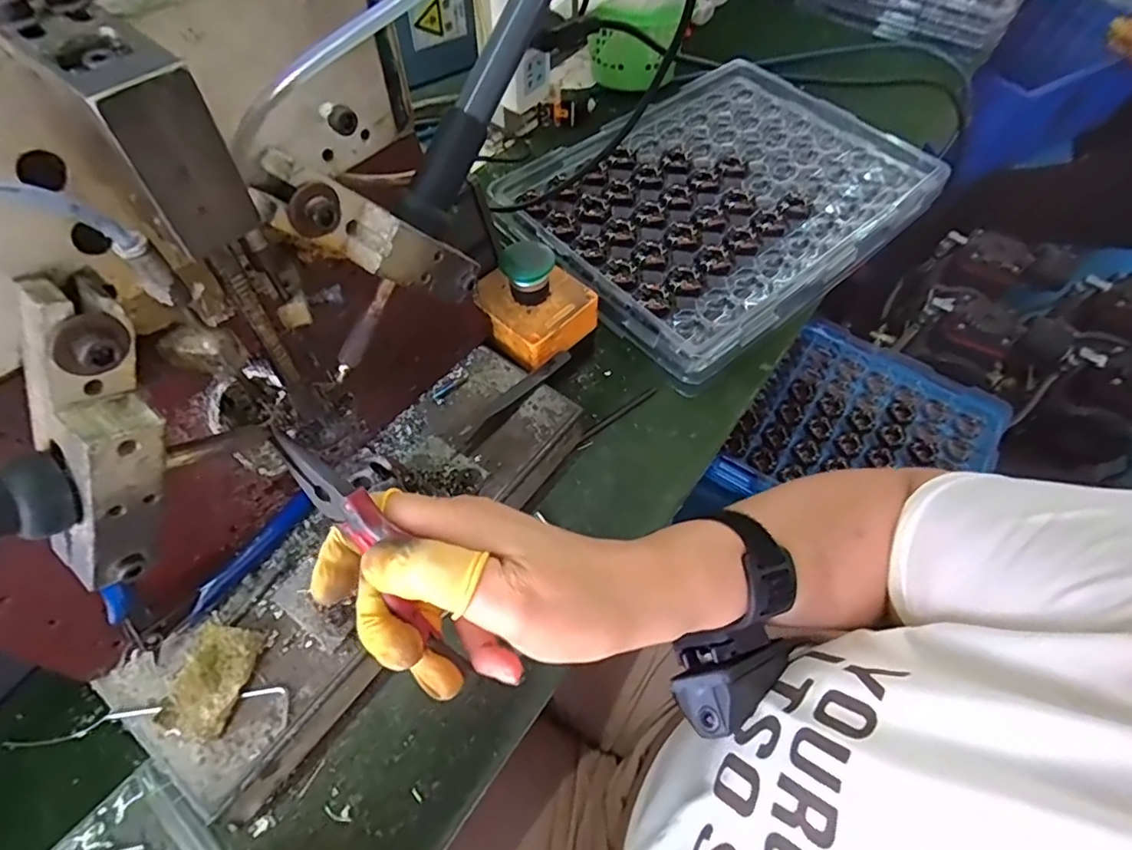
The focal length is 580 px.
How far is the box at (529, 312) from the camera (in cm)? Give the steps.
Endpoints: (503, 249), (591, 332)
Physical span: about 9.0 cm
Span in the image = sqrt((591 - 503)^2 + (332 - 249)^2) = 121 px
Depth = focal length * physical span / span in the image = 580 * 9.0 / 121 = 43.1 cm
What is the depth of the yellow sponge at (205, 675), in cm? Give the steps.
Endpoints: (238, 627), (184, 739)
Physical span: about 6.4 cm
Span in the image = sqrt((238 - 184)^2 + (739 - 627)^2) = 124 px
Depth = focal length * physical span / span in the image = 580 * 6.4 / 124 = 29.9 cm
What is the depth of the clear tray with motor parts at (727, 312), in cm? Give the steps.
Endpoints: (491, 196), (947, 167)
Physical span: about 44.9 cm
Span in the image = sqrt((947 - 491)^2 + (196 - 167)^2) = 457 px
Depth = focal length * physical span / span in the image = 580 * 44.9 / 457 = 57.0 cm
